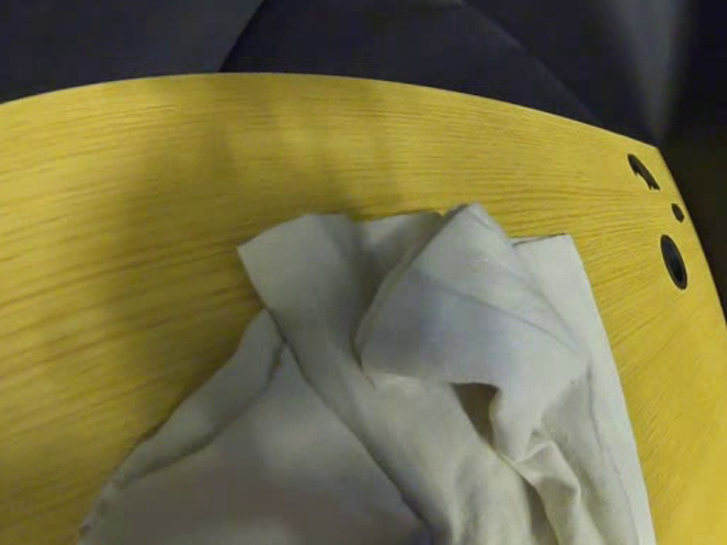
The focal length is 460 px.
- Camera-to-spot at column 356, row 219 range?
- Approx. 6.5 inches
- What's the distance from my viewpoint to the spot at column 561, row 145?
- Approx. 11.2 inches
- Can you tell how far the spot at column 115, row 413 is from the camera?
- Approx. 4.2 inches
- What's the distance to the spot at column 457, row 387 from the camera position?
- Approx. 5.8 inches
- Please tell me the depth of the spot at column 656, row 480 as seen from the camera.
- Approx. 8.3 inches
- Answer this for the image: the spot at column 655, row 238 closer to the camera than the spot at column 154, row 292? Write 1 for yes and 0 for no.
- 0
